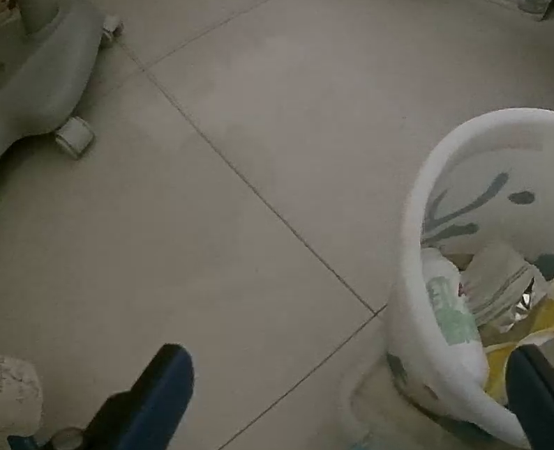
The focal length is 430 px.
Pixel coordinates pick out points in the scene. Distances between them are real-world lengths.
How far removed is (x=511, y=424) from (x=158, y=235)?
1.592ft

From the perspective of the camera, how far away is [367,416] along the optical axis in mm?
308

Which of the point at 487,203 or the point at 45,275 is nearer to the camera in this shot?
the point at 487,203

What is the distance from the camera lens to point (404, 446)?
29.3 cm

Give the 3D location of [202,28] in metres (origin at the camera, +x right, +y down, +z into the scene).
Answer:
(-0.153, -0.372, 0.753)

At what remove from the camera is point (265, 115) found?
2.044ft

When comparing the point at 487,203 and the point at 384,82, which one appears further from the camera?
the point at 384,82

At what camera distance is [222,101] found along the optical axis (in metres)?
0.648

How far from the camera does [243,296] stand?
1.631 ft

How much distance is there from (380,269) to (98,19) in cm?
68.7

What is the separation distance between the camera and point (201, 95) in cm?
66.1

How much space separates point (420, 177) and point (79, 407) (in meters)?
0.482

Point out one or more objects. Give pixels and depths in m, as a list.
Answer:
- white round bin [513,148]: 0.222 m

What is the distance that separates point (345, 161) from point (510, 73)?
1.148ft

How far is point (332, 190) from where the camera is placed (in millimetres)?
548

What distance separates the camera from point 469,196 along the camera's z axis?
267 mm

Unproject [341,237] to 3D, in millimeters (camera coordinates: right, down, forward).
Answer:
(78, 15, 515)
